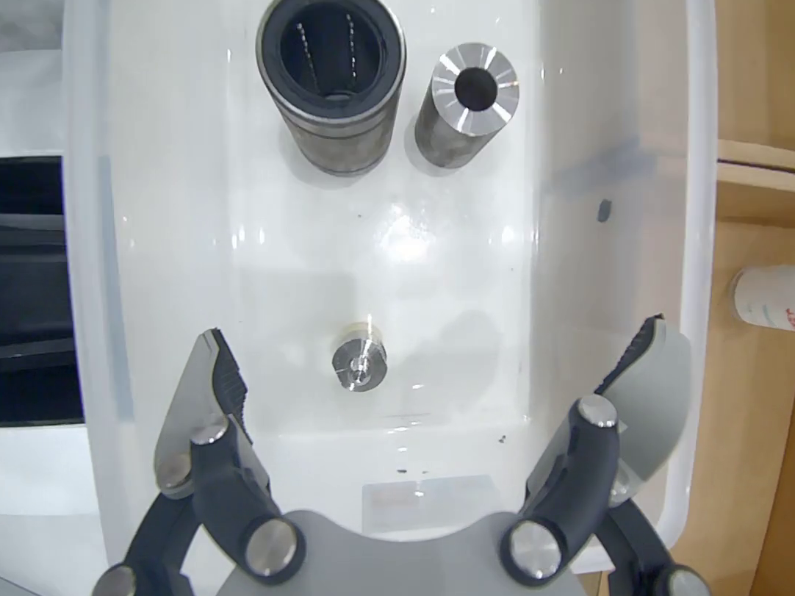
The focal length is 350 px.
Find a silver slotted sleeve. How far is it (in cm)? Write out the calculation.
Position in the image: (468, 106)
Opposite edges: (426, 93), (509, 121)
Size in pixels = √((509 - 426)² + (121 - 93)²) = 88 px
Real size ≈ 3.6 cm
Distance = focal length · real size / size in pixels = 350 · 3.6 / 88 = 14.3 cm
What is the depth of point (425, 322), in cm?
20.7
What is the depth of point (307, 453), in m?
0.21
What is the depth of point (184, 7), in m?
0.17
